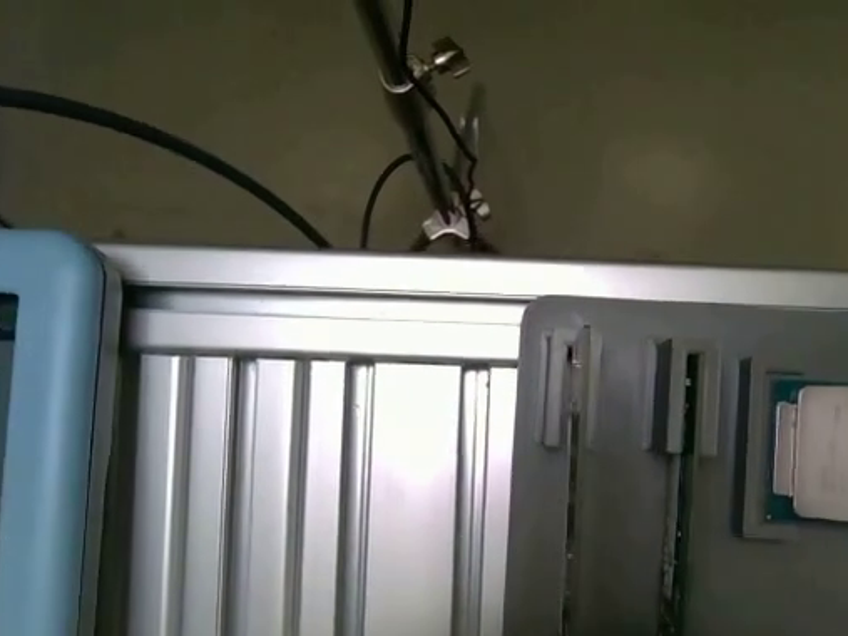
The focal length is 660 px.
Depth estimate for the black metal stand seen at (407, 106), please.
16.7 inches
